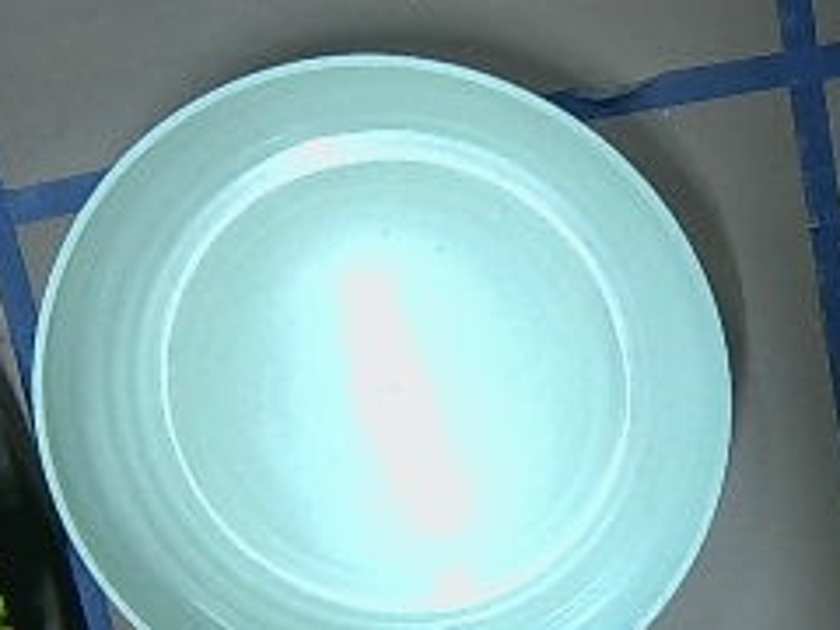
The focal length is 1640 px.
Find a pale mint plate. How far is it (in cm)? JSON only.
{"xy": [386, 411], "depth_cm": 47.8}
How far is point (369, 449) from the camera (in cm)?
48.0
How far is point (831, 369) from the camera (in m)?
0.479
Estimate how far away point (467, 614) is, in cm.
48.7
